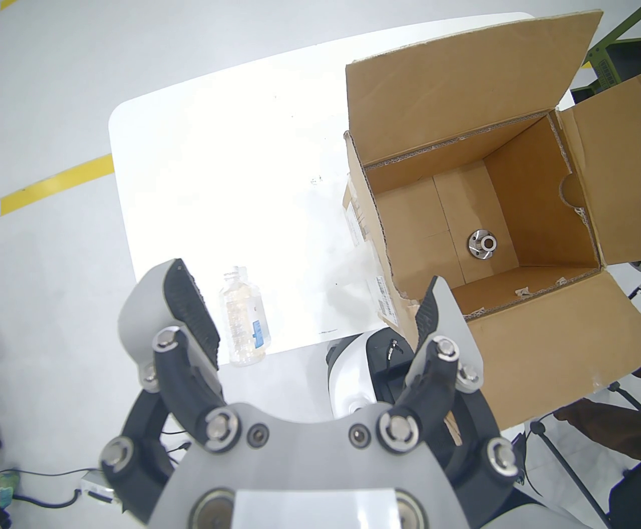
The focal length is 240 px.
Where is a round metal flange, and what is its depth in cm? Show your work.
Position in the image: (482, 243)
Endpoints: (471, 234), (492, 255)
Size in pixels = √((492 - 471)² + (255 - 234)²) = 30 px
True size ≈ 5.5 cm
Depth = focal length · true size / size in pixels = 240 · 5.5 / 30 = 44.0 cm
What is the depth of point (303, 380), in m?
1.07
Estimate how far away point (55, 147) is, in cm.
111.9
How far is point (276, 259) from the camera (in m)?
0.48
